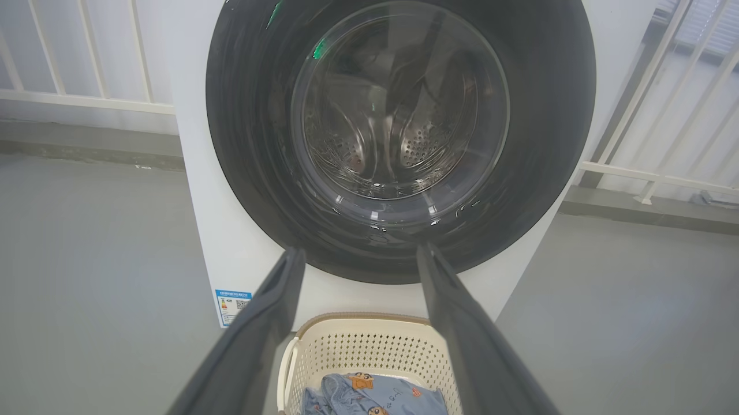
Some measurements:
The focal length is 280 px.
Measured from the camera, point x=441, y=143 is 446 millimetres away.
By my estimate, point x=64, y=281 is 616 millimetres from the camera.
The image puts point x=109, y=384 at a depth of 464 millimetres.
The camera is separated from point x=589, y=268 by 930 millimetres.
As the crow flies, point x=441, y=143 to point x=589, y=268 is 850 millimetres.
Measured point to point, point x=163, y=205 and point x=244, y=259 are 609 millimetres apart.
